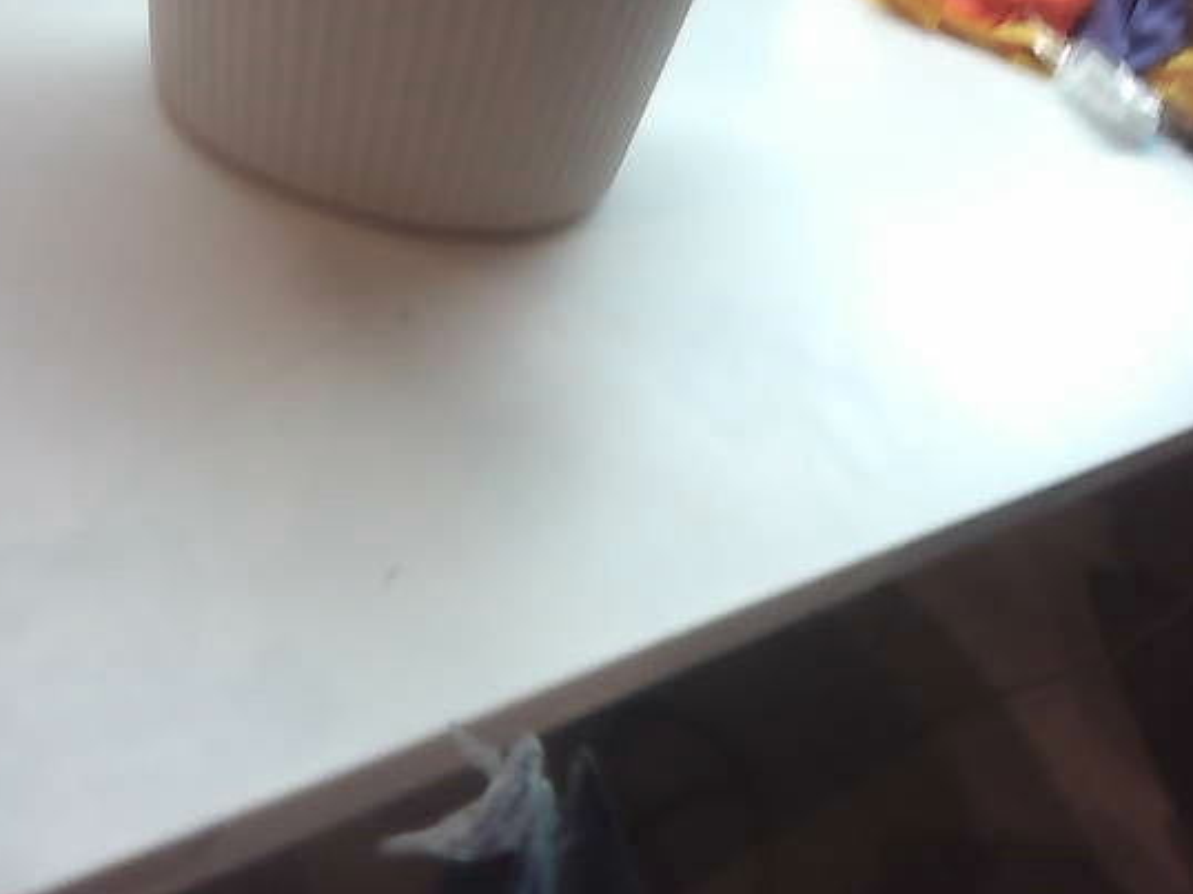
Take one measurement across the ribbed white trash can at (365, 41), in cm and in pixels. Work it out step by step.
True size ≈ 18.8 cm
Edges: (151, 41), (673, 41)
Apparent size = 673 - 151 = 522 px
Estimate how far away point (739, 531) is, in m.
0.313
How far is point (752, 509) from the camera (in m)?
0.323
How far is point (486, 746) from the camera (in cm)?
24.1
